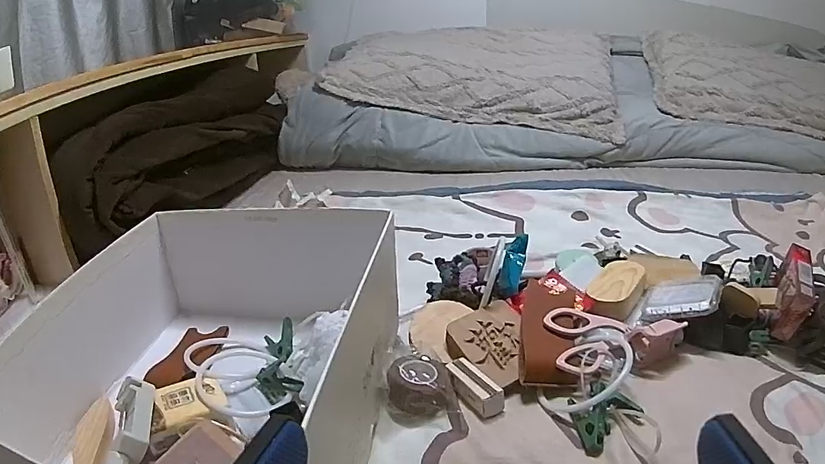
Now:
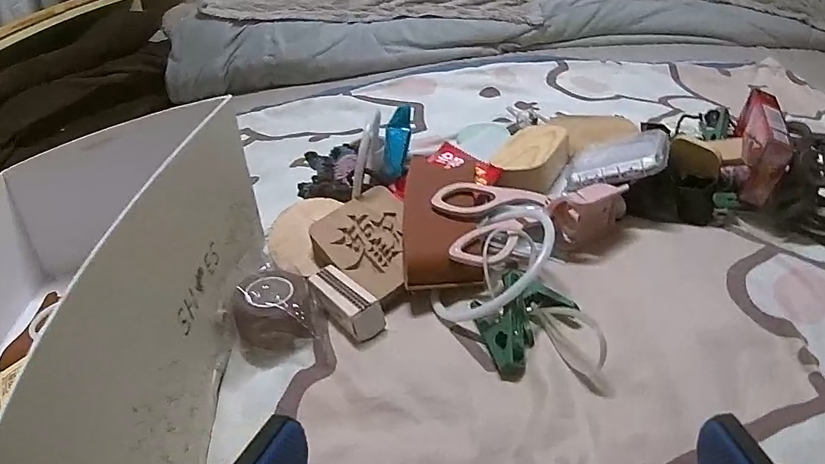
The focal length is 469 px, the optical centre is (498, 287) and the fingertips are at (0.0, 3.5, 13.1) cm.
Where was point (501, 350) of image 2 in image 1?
[588, 436]
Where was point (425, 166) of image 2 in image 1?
[537, 289]
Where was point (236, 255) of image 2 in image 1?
[388, 338]
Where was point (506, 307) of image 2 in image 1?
[594, 406]
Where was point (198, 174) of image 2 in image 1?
[379, 277]
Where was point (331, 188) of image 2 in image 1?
[460, 294]
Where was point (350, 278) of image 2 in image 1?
[480, 370]
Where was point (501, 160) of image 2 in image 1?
[594, 291]
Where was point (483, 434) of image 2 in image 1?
out of view
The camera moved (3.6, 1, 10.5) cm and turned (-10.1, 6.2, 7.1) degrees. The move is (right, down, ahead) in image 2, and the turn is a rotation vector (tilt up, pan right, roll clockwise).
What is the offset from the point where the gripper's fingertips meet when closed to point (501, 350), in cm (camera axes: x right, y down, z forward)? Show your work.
Same point in image 1: (588, 436)
Lens distortion: too large to triangulate
Depth ≈ 22.7 cm
Right of the camera = (x − centre x) × depth / focal length = (501 − 498) × 22.7 / 469 = 0.1 cm
Down from the camera = (y − centre y) × depth / focal length = (350 − 287) × 22.7 / 469 = 3.0 cm
From the fingertips = (right, down, depth) − fingertips = (0.1, 3.0, 22.7) − (0.0, 3.5, 13.1) = (0.1, -0.5, 9.6) cm
Between the fingers? no
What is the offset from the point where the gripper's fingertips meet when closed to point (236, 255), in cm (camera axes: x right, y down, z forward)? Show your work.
Same point in image 1: (388, 338)
Lens distortion: too large to triangulate
Depth ≈ 25.9 cm
Right of the camera ≈ -16.3 cm
Down from the camera ≈ -2.0 cm
From the fingertips = (right, down, depth) − fingertips = (-16.3, -2.0, 25.9) − (0.0, 3.5, 13.1) = (-16.3, -5.5, 12.8) cm
Between the fingers? no
